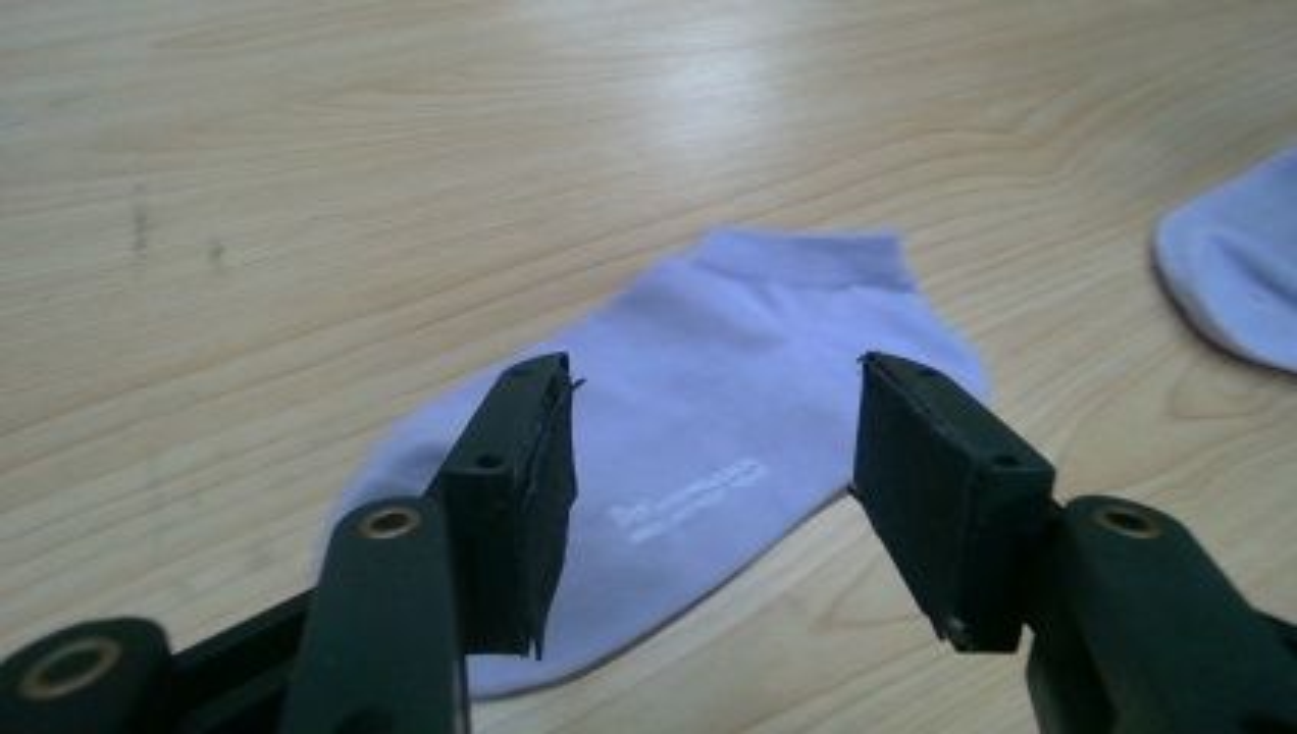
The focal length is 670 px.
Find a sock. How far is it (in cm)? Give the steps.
Location: (717, 353)
Endpoints: (580, 323), (738, 567)
Span in pixels = sqrt((738 - 580)^2 + (567 - 323)^2) = 291 px
Real span: about 8.0 cm
Depth = focal length * real span / span in pixels = 670 * 8.0 / 291 = 18.4 cm
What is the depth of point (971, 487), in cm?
7.2
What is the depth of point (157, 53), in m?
0.250
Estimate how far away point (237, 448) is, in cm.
16.8
